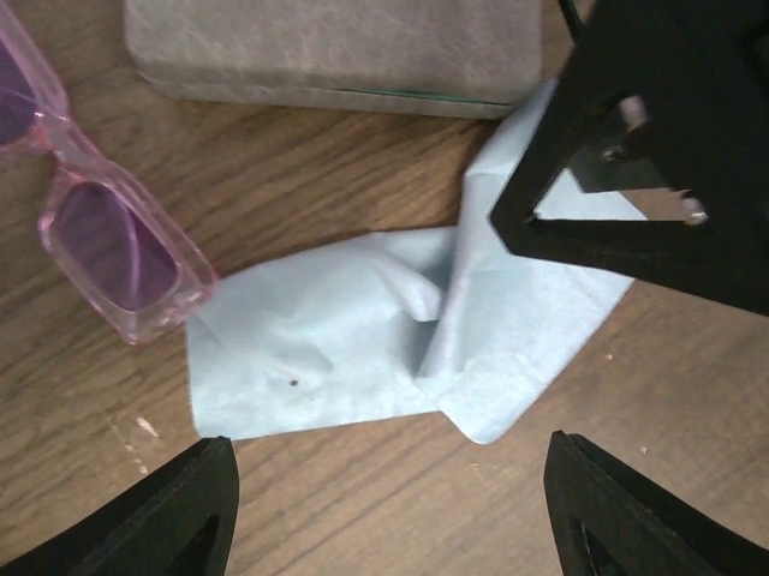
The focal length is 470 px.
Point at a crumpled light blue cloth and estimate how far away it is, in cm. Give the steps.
Location: (361, 348)
Edge pixels: (364, 235), (491, 442)
Apparent span = sqrt((491 - 364)^2 + (442 - 235)^2) = 243 px
Actual span: about 11.1 cm
Depth = focal length * actual span / apparent span = 470 * 11.1 / 243 = 21.5 cm
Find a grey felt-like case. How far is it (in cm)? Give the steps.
Location: (337, 48)
Edge pixels: (133, 59), (541, 59)
Apparent span = 541 - 133 = 408 px
Actual span: about 15.7 cm
Depth = focal length * actual span / apparent span = 470 * 15.7 / 408 = 18.1 cm
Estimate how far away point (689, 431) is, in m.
0.233
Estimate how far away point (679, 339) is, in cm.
23.4
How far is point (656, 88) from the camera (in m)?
0.078
